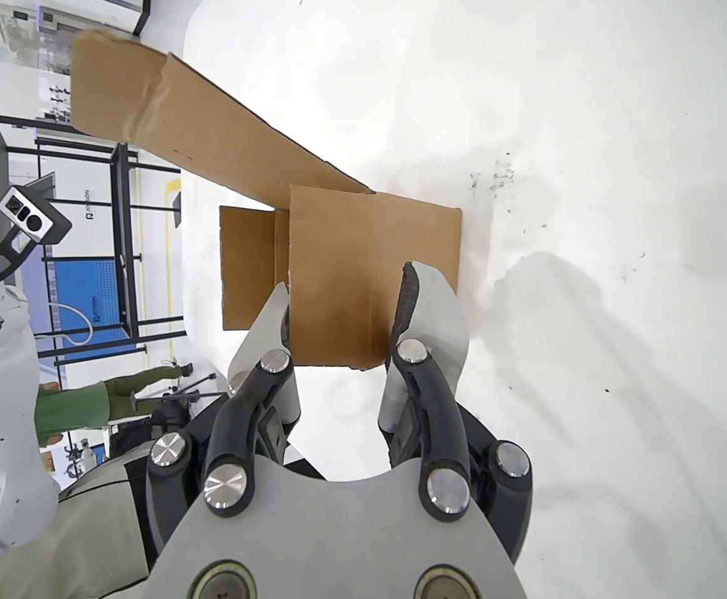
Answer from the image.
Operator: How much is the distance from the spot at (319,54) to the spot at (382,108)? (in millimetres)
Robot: 101 millimetres
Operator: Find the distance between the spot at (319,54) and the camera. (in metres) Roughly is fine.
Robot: 0.24 metres
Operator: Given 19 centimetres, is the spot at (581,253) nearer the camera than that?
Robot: Yes
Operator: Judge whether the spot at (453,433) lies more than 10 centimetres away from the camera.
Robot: No
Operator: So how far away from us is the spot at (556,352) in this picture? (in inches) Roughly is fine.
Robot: 6 inches
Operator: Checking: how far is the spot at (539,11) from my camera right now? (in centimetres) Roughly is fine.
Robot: 13 centimetres
